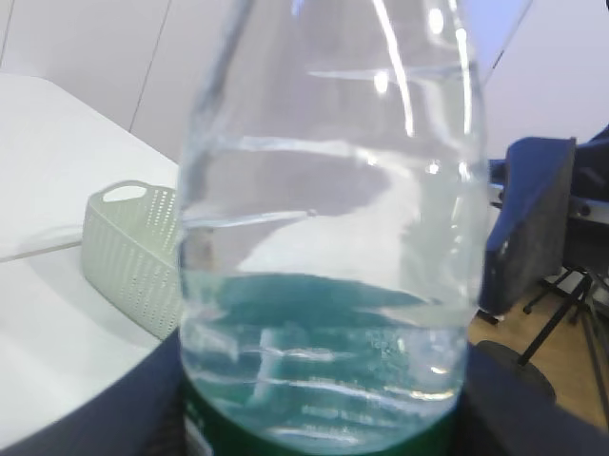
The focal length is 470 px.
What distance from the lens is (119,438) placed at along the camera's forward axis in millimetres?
64

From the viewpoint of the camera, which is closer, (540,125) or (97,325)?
(97,325)

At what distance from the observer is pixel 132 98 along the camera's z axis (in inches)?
53.85

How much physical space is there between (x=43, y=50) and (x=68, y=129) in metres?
0.301

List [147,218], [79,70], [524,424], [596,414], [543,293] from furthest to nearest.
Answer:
[543,293]
[596,414]
[79,70]
[147,218]
[524,424]

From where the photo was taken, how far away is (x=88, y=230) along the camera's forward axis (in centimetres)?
50.2

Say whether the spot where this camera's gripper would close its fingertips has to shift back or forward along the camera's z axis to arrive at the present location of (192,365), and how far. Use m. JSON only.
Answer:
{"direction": "back", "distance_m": 0.031}

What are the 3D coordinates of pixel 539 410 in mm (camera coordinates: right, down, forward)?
(36, 31, 73)

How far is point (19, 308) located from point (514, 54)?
1.614 m

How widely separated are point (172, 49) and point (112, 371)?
1179 millimetres

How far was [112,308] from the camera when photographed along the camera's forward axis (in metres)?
0.508

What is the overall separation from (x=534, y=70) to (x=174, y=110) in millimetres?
1198

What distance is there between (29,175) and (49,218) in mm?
121

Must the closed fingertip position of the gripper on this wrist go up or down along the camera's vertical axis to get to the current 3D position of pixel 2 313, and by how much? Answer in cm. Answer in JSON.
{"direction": "down", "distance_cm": 6.3}

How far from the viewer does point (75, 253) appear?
56.7 cm

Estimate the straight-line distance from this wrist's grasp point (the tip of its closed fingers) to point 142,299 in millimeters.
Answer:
402

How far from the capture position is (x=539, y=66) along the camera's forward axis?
1560 mm

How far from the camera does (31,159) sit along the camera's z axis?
28.78 inches

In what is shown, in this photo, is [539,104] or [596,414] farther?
[596,414]

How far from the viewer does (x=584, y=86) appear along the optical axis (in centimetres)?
152.8

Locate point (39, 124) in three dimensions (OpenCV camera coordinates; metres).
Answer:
(-0.484, -0.159, 0.860)

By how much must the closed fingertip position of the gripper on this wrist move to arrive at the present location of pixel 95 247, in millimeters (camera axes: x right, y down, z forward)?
(-225, 6, 380)

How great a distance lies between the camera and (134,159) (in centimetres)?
90.1

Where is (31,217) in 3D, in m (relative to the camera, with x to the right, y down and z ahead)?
(-0.346, 0.006, 0.597)

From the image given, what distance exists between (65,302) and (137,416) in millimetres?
477

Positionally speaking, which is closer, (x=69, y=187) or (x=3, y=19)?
(x=69, y=187)

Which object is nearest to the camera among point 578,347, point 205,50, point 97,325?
point 97,325
